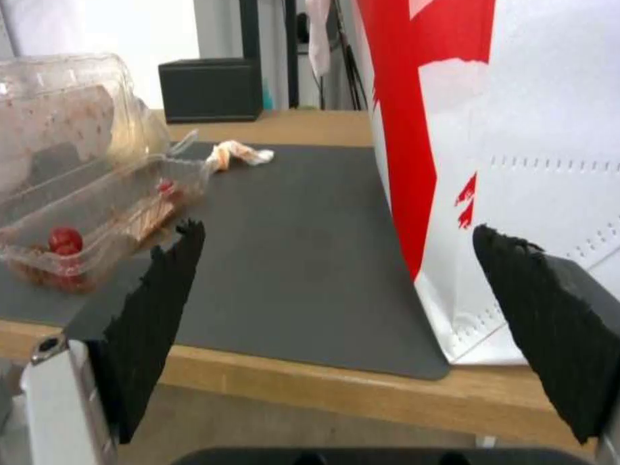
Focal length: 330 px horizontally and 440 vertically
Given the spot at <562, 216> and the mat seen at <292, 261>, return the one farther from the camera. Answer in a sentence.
For the spot at <562, 216> versus the mat seen at <292, 261>, the deeper object is the mat seen at <292, 261>.

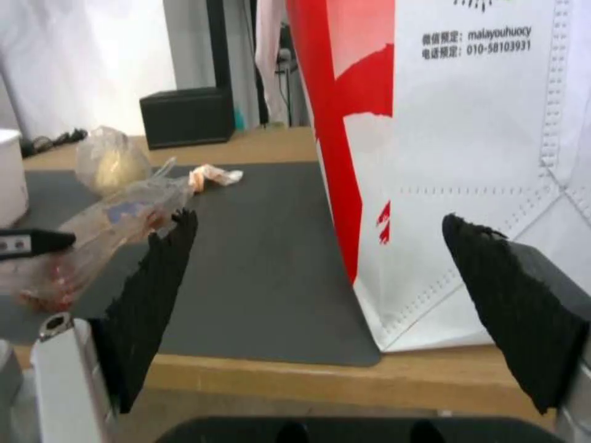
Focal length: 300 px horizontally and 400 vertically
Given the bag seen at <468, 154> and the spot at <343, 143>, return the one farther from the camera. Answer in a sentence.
For the bag seen at <468, 154> versus the spot at <343, 143>, the deeper object is the spot at <343, 143>.

